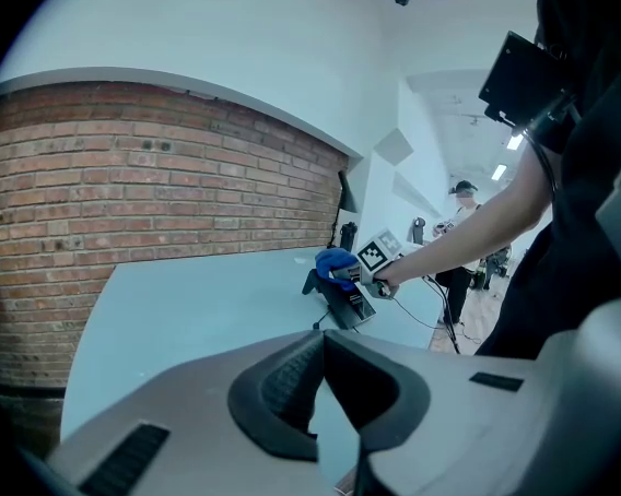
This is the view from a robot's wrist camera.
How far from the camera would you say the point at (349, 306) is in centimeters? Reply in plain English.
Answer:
The point at (349, 306) lies at roughly 41.2 cm from the camera.
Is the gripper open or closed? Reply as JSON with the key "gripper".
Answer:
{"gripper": "open"}
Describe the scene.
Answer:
A wrist or hand-held gripper camera looks over a pale table set against a brick wall in a white-walled room. On the right, a person in dark clothing reaches over the table, near a blue item and a black device. Another person wearing a cap stands in the background.
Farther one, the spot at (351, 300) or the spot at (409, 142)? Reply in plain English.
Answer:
Given the spot at (351, 300) and the spot at (409, 142), the farther one from the lens is the spot at (409, 142).
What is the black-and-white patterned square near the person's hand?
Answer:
It is a printed square fiducial marker.
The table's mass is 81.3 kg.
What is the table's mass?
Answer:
81.3 kg
